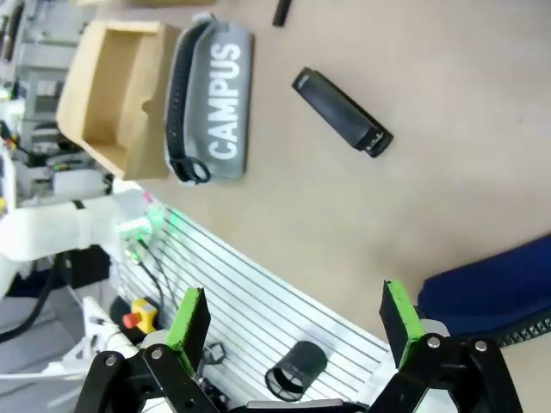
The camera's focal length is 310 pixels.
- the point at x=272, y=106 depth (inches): 14.9
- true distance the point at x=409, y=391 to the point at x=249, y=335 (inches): 24.9
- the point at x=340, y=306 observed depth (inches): 14.7
